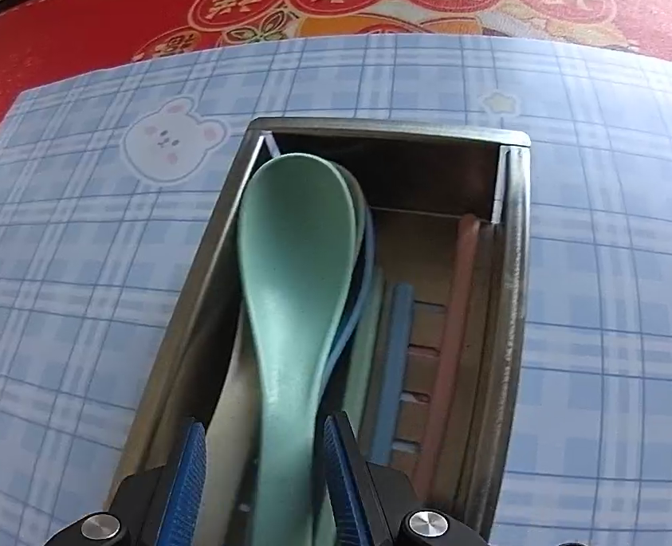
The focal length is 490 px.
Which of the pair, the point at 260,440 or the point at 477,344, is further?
the point at 477,344

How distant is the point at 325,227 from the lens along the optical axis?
6.02 inches

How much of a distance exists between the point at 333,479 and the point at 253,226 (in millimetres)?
83

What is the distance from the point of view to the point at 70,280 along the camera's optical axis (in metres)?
0.20

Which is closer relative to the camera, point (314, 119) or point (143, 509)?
point (143, 509)

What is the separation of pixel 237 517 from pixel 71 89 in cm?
29.9

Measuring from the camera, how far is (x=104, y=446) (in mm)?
160

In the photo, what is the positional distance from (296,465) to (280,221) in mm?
74

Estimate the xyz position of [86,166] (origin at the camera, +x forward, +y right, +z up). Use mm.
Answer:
(241, -134, 61)

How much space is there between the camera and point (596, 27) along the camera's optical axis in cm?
23.2

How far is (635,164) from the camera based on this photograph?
0.599ft

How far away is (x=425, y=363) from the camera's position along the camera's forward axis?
6.15 inches

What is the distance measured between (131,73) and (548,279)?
26.8cm

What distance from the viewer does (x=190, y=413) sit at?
13.4cm

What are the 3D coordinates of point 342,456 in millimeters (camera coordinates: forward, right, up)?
(100, 2, -39)

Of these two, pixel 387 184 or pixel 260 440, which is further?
pixel 387 184

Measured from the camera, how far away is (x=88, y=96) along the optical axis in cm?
27.8
